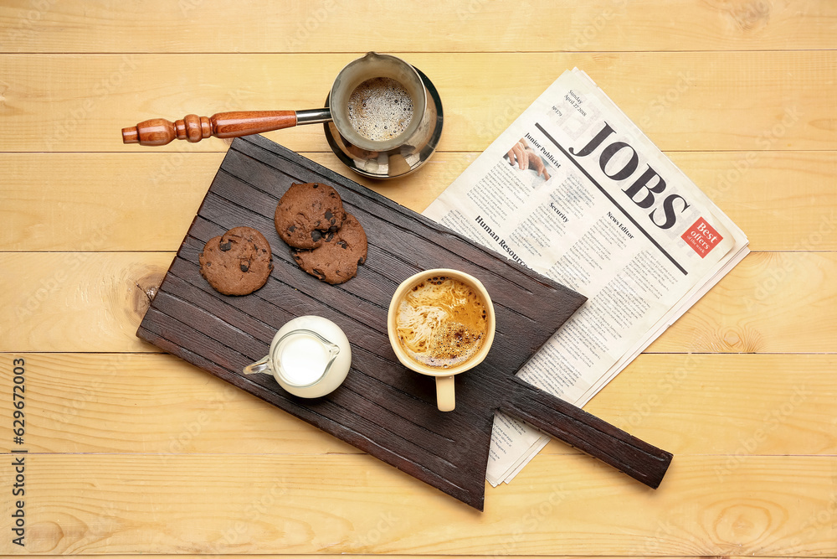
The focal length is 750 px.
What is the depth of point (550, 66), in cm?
67.4
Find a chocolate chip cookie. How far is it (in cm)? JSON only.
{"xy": [237, 261], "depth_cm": 64.0}
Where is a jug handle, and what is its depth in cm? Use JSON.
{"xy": [218, 125], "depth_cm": 59.4}
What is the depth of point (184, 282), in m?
0.64
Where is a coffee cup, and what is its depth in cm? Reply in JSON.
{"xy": [440, 327], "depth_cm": 61.6}
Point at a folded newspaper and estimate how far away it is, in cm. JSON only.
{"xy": [587, 240], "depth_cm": 66.6}
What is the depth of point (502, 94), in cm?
67.3
